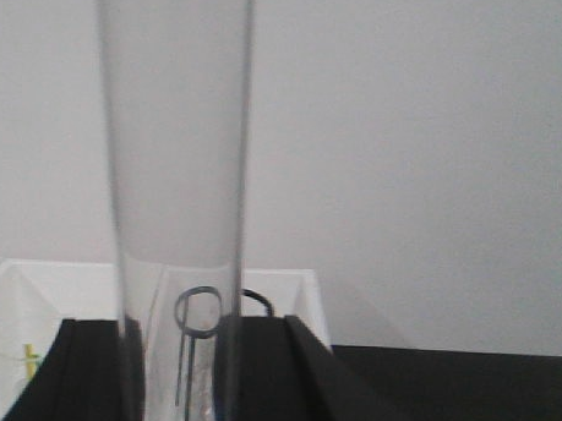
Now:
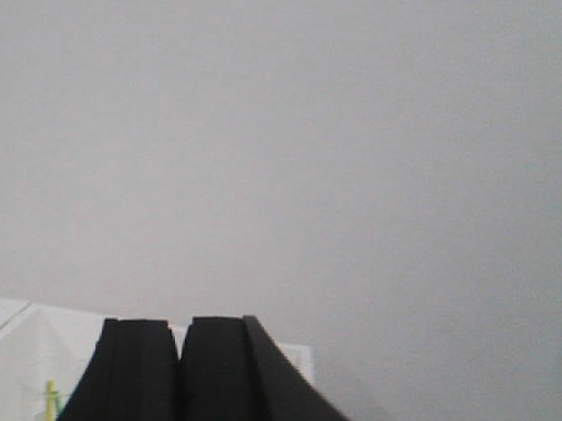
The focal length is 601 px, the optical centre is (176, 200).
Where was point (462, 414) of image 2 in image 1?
[476, 320]
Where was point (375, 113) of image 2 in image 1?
[361, 0]
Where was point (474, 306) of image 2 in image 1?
[483, 205]
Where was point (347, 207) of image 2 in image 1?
[338, 112]
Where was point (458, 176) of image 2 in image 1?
[459, 63]
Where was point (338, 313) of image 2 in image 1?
[337, 231]
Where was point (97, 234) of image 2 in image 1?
[63, 175]
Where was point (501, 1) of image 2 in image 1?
out of view
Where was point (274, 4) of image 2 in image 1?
out of view
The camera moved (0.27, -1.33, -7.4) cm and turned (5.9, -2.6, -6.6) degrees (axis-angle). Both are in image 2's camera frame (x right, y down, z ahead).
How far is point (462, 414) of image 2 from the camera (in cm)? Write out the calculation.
In image 1: (476, 320)
Lens distortion: small
Corrected for the turn = (476, 320) rotated by (-5.9, 2.6, 6.6) degrees = (500, 427)
Parallax in x = 500 - 462 = 38 px
Pixels from centre = 500 - 176 = 324 px
Depth = (focal length * move right - pixels from centre * move ahead) / parallax = (601 * 0.27 - 324 * (-7.4)) / 38 = (162.27 - (-2397.6)) / 38 = 2559.87 / 38 = 67.4 cm
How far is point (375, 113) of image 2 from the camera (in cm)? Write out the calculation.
In image 1: (361, 0)
Lens distortion: small
Corrected for the turn = (361, 0) rotated by (-5.9, 2.6, 6.6) degrees = (404, 88)
Parallax in x = 404 - 375 = 29 px
Pixels from centre = 404 - 176 = 228 px
Depth = (focal length * move right - pixels from centre * move ahead) / parallax = (601 * 0.27 - 228 * (-7.4)) / 29 = (162.27 - (-1687.2)) / 29 = 1849.47 / 29 = 63.8 cm
